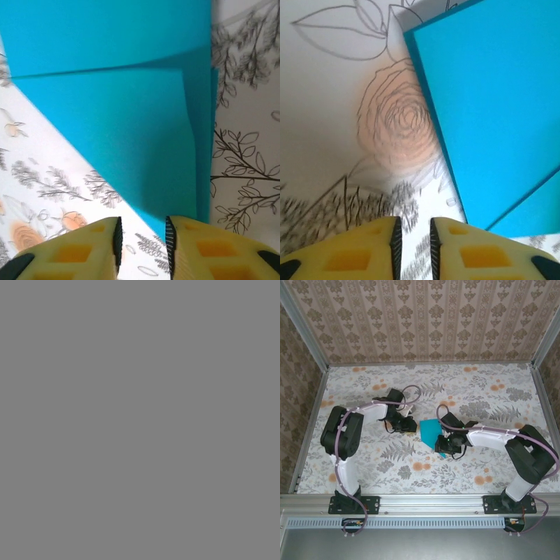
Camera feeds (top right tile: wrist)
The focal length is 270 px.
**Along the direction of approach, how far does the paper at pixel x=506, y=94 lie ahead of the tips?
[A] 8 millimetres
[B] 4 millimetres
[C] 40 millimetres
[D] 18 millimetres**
[C] 40 millimetres

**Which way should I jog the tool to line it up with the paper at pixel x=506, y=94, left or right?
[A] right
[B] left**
[A] right

